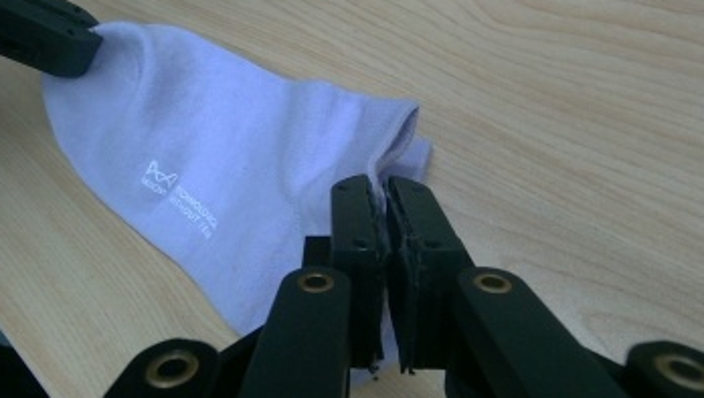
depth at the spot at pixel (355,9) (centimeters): 20
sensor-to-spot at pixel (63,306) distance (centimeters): 17
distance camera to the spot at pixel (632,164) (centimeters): 16
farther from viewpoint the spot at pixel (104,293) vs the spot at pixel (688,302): spot at pixel (104,293)
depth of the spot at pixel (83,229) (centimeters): 18
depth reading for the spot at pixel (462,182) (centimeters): 16
